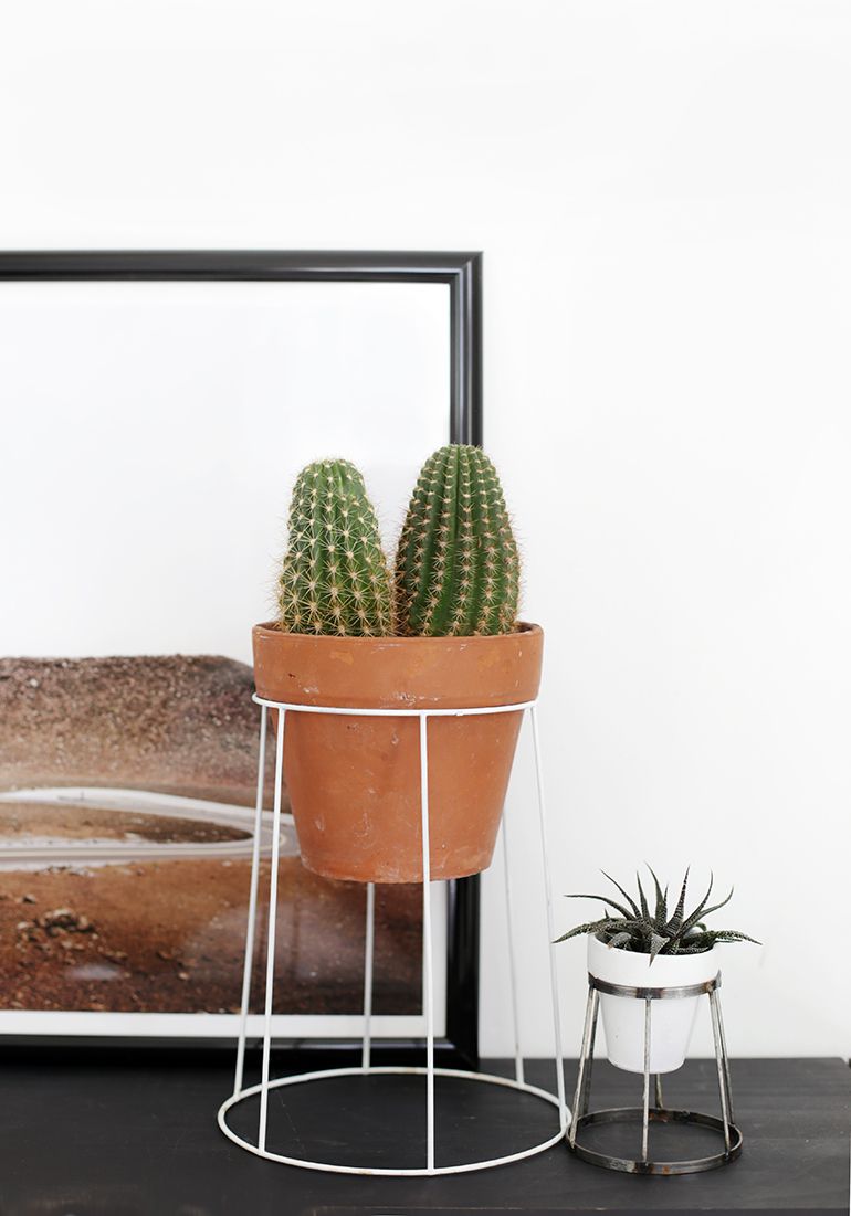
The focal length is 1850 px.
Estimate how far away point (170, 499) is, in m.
1.430
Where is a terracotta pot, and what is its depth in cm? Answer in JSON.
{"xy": [385, 751], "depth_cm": 124.5}
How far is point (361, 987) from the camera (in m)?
1.427
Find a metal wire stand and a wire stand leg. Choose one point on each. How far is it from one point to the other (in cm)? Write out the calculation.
Metal wire stand: at (368, 965), depth: about 139.1 cm
Wire stand leg: at (427, 959), depth: about 127.7 cm
Gap across the image: about 5.2 cm
Depth gap = 139.1 - 127.7 = 11.4 cm
Total distance = sqrt(gap across the image^2 + depth gap^2) = sqrt(5.2^2 + 11.4^2) = 12.5 cm
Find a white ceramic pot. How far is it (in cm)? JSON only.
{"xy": [661, 1011], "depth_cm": 124.9}
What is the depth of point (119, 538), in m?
1.433
